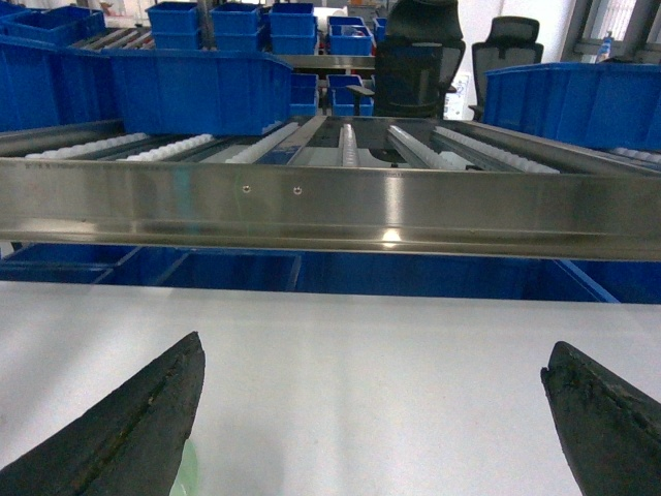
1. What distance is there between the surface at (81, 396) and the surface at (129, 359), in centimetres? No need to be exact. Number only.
6
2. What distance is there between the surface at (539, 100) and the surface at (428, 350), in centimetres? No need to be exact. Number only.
77
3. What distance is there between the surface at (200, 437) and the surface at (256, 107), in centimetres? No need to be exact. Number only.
75
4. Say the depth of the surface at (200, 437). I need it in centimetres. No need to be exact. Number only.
36
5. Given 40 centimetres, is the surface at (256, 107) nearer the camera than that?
no
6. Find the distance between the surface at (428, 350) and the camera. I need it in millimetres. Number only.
468
